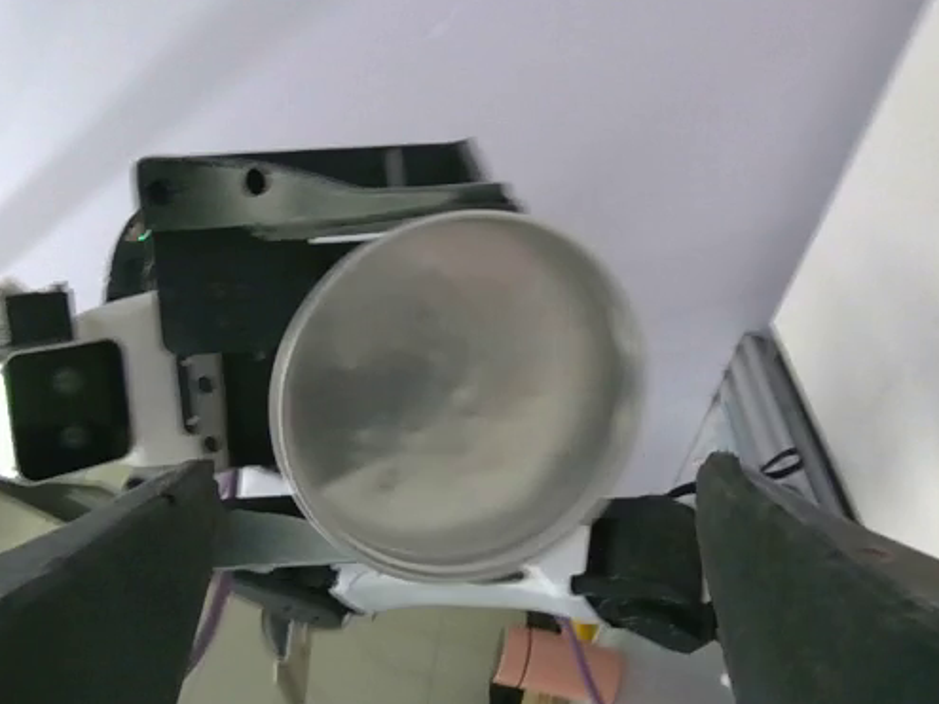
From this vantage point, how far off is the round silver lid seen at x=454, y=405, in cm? 19.9 centimetres.
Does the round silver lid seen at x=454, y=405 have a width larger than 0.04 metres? Yes.
